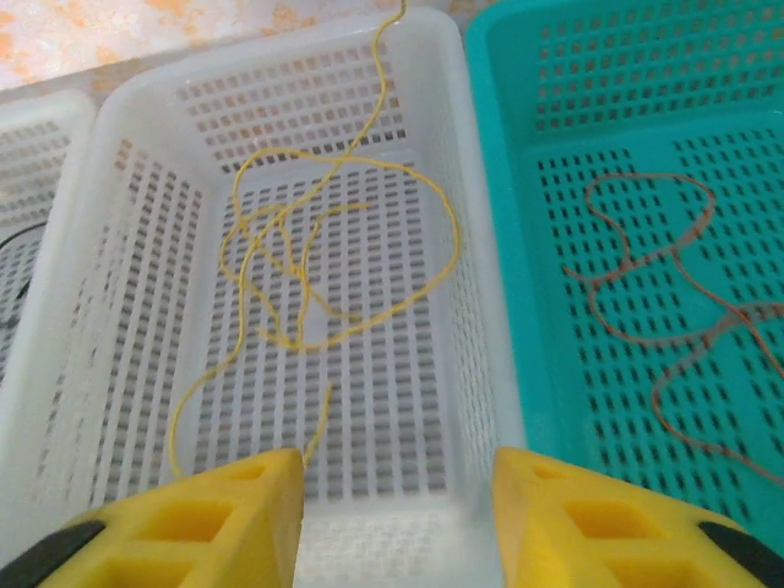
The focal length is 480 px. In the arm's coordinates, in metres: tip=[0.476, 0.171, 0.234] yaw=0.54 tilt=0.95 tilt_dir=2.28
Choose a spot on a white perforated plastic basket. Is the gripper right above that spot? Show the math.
White perforated plastic basket: at (490, 306)
Going straight down, the gripper lands at: (482, 515)
Gap right in the image ≈ 0.018 m
Gap up in the image ≈ 0.084 m
Image right, in the arm's axes = (cos(yaw), sin(yaw)) = (cos(0.54), sin(0.54)) = (0.858, 0.514)
Image up, in the arm's axes = (-sin(yaw), cos(yaw)) = (-0.514, 0.858)
Move = gap right × image right + gap up × image up = 0.018 × (0.858, 0.514) + 0.084 × (-0.514, 0.858) = (-0.028, 0.081) m
Target = tip + move = (0.476, 0.171) + (-0.028, 0.081) = (0.448, 0.252) m
Length of the move = √((-0.028)² + 0.081²) = 0.086 m
Lined up (within 0.02 m)? 0.086 ≥ 0.02, so no
